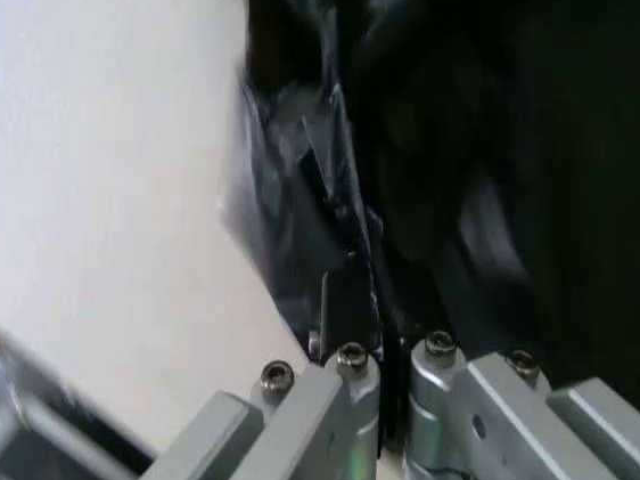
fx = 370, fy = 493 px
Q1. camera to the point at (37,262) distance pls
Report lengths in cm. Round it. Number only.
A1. 44

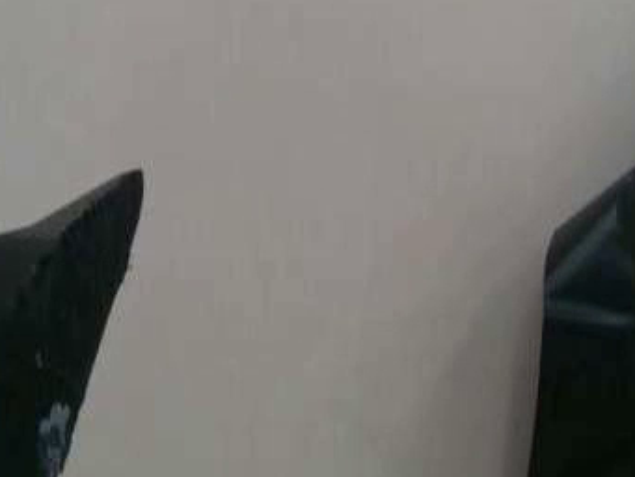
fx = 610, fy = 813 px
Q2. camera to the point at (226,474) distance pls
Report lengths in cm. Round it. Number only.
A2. 46

